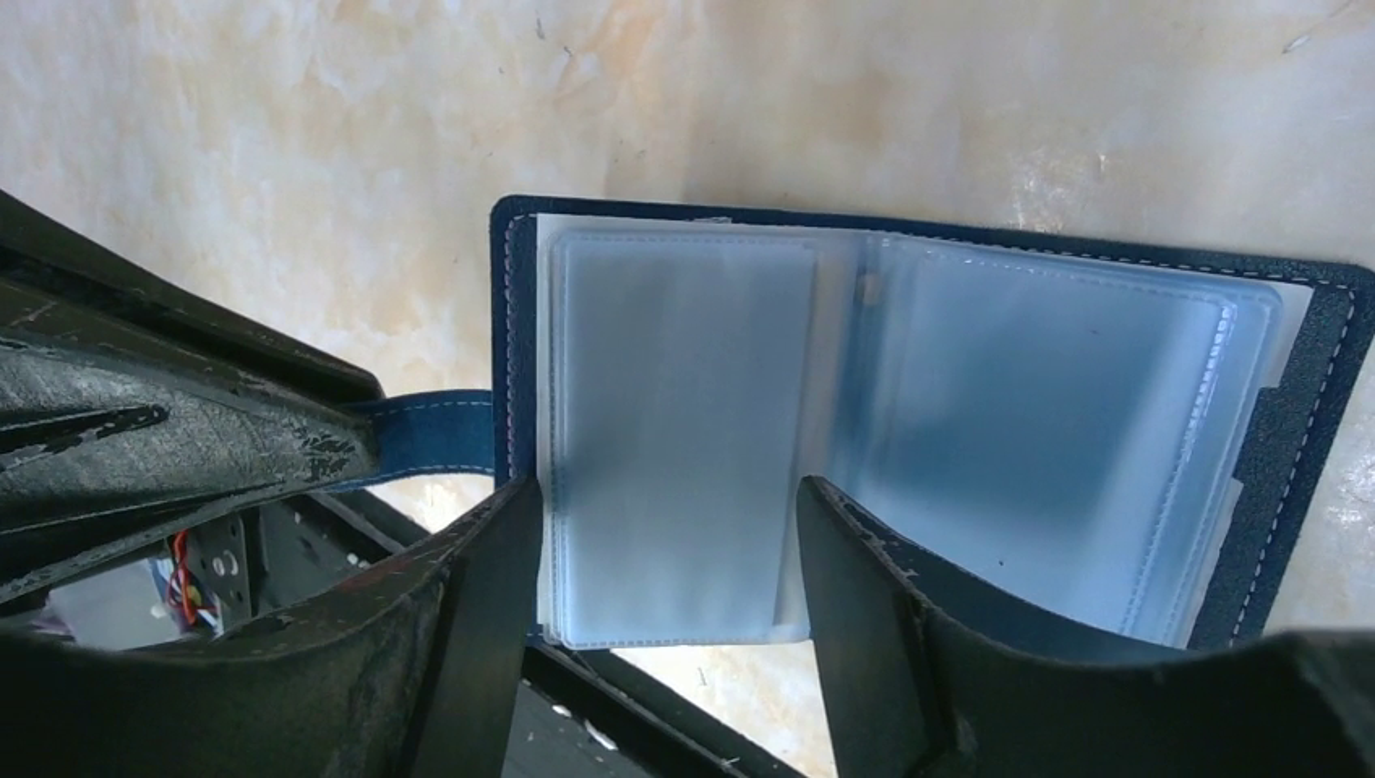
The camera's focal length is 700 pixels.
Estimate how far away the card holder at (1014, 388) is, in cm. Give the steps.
Actual size ≈ 14.4 cm
Edge pixels: (499, 420), (1274, 460)
Size in the image = √((1274 - 499)² + (460 - 420)²) = 776 px
Depth = focal length · actual size / size in the image = 700 · 14.4 / 776 = 13.0 cm
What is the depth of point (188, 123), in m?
0.30
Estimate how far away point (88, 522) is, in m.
0.12
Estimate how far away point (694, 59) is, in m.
0.16
